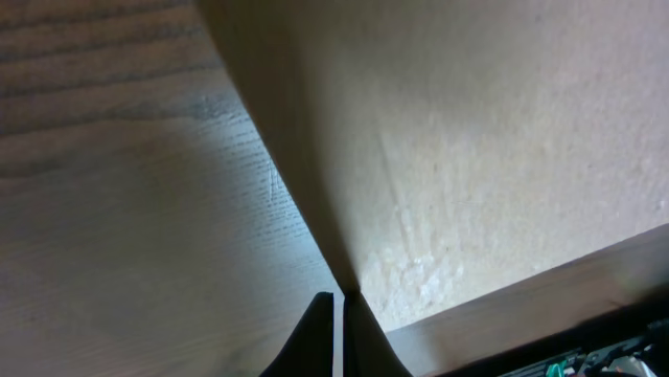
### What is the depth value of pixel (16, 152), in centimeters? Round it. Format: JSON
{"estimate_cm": 15}

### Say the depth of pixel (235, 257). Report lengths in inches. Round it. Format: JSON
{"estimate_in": 8}

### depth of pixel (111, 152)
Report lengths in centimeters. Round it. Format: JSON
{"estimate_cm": 16}

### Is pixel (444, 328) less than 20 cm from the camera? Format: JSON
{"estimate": false}

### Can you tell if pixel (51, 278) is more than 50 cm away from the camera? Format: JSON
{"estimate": false}

